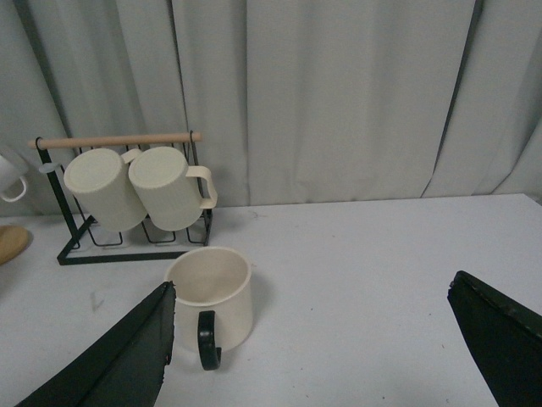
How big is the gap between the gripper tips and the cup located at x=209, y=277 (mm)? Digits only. 348
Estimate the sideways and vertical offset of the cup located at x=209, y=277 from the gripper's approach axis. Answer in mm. left by 88, down by 223
